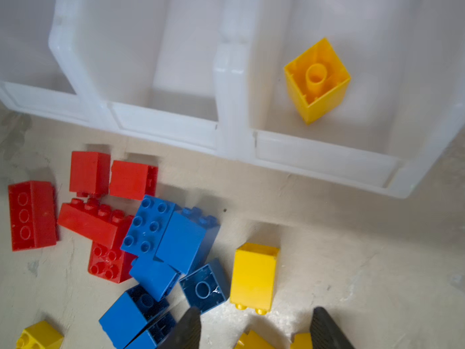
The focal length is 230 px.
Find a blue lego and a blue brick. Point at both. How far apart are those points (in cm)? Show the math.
Blue lego: pixel (205, 285), depth ≈ 19.3 cm
Blue brick: pixel (136, 310), depth ≈ 18.8 cm
Gap in the image plane ≈ 5.9 cm
Depth gap = 19.3 - 18.8 = 0.5 cm
Straight-line distance = sqrt(gap in the image plane^2 + depth gap^2) = sqrt(5.9^2 + 0.5^2) = 5.9 cm
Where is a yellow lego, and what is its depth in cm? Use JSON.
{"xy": [318, 77], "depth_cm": 15.4}
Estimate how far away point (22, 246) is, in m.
0.229
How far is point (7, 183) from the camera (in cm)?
26.4
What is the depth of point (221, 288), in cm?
18.3
